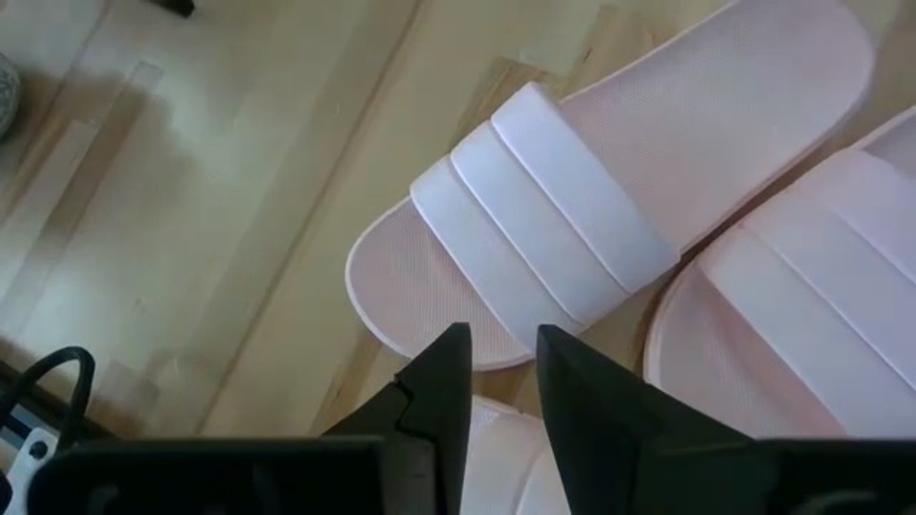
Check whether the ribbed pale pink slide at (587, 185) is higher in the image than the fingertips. yes
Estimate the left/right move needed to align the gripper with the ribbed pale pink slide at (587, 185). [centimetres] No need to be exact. 4 centimetres right
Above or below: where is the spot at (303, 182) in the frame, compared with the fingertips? above
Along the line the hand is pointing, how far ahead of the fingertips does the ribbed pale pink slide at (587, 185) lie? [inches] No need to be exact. ~3 inches
